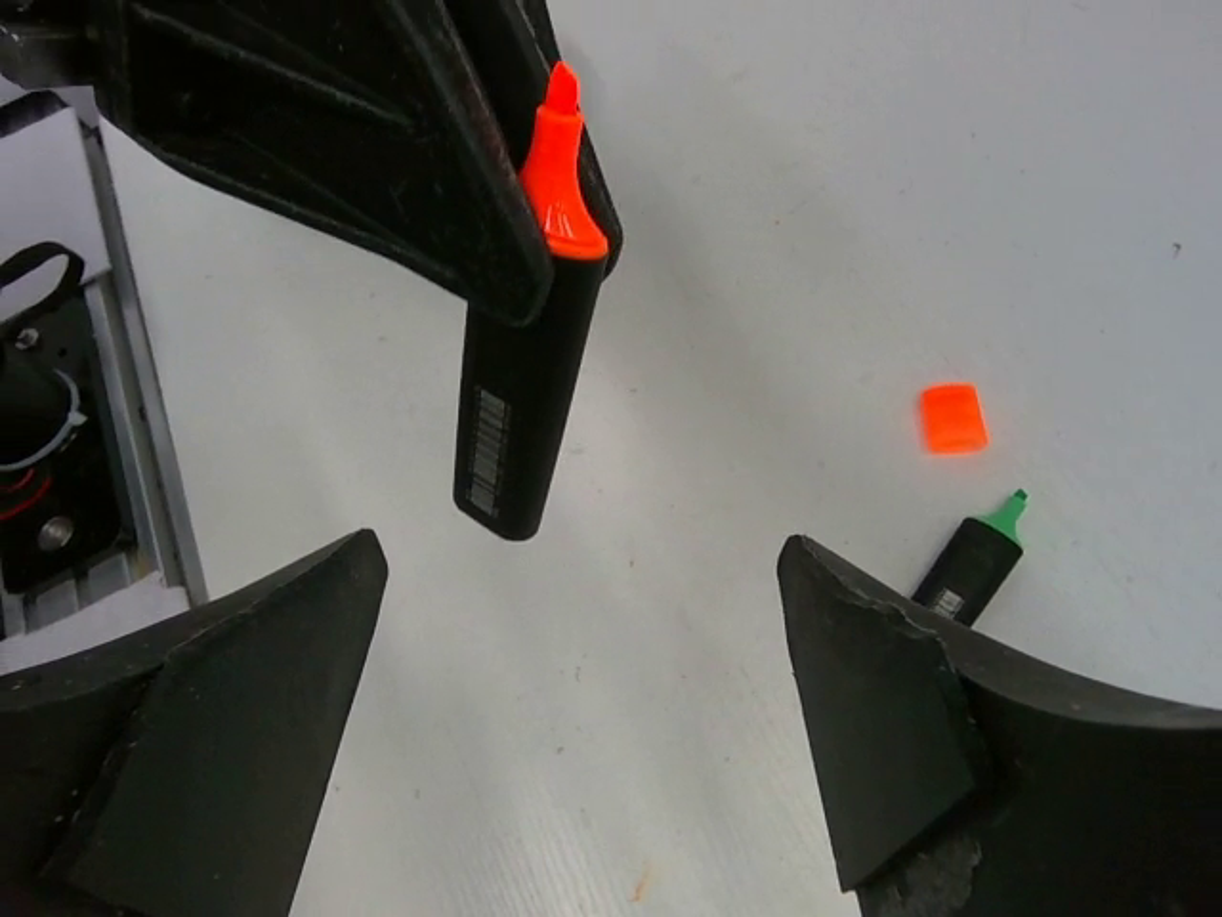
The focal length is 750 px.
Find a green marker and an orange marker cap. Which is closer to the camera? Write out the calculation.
Green marker: pixel (982, 553), depth ~ 32.0 cm
Orange marker cap: pixel (951, 419), depth ~ 35.3 cm
Compare the depths: 32.0 < 35.3
Answer: green marker
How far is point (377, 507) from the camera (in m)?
0.390
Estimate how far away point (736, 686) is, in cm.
32.7
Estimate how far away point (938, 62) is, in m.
0.466
